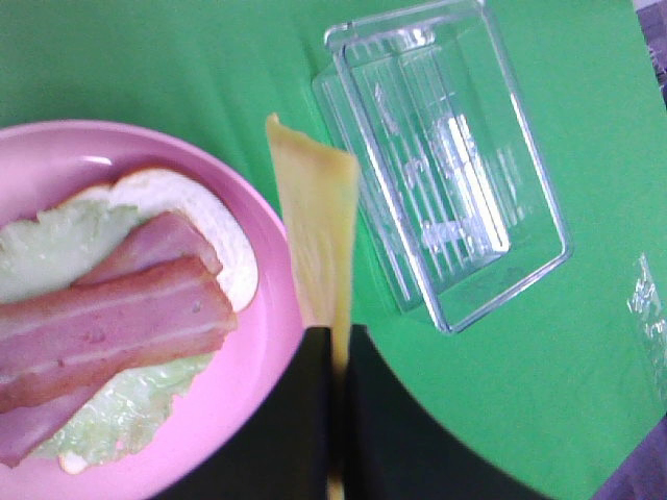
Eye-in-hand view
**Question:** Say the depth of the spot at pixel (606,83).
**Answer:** 49.6 cm

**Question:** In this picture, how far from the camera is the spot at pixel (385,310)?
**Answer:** 35.0 cm

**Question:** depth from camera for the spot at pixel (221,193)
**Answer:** 27.8 cm

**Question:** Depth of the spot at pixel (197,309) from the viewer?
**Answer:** 25.2 cm

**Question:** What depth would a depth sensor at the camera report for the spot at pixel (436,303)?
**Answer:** 30.7 cm

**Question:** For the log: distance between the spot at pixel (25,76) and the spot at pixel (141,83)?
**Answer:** 5.4 cm

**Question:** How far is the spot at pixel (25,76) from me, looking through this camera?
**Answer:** 25.7 cm

